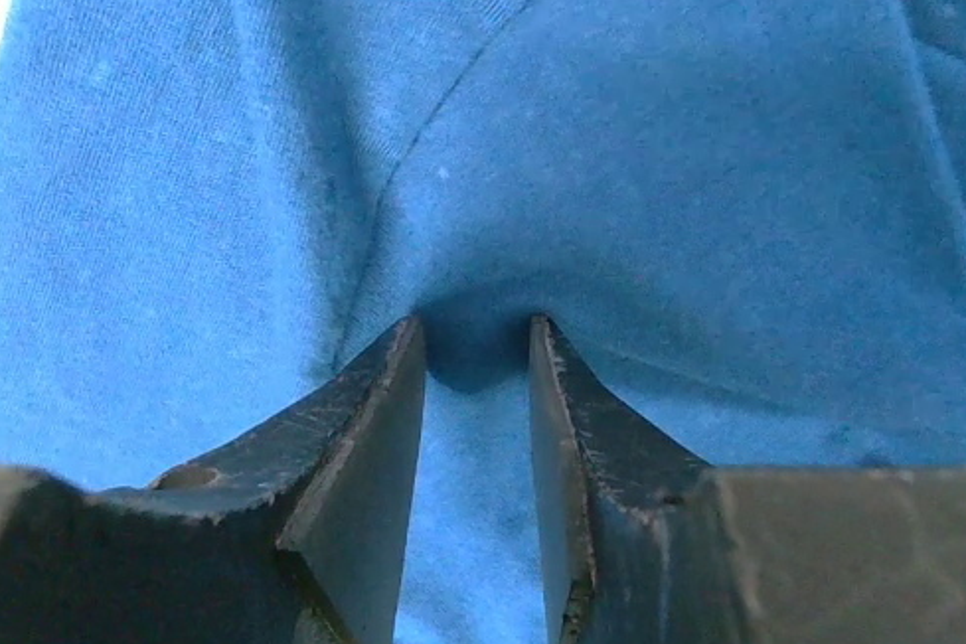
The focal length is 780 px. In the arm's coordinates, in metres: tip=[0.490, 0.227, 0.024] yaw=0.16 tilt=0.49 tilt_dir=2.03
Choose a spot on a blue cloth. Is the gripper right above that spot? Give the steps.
Blue cloth: pixel (644, 66)
Where the gripper would land: (474, 335)
Error right in the picture ≈ 0.029 m
Error up in the picture ≈ 0.053 m
Picture right, in the arm's axes = (cos(yaw), sin(yaw)) = (cos(0.16), sin(0.16)) = (0.987, 0.159)
Picture up, in the arm's axes = (-sin(yaw), cos(yaw)) = (-0.159, 0.987)
Move = error right × picture right + error up × picture up = 0.029 × (0.987, 0.159) + 0.053 × (-0.159, 0.987) = (0.020, 0.057) m
Target = tip + move = (0.490, 0.227) + (0.020, 0.057) = (0.510, 0.284) m
Length of the move = √(0.020² + 0.057²) = 0.060 m
Lined up (within 0.02 m)? 0.060 ≥ 0.02, so no
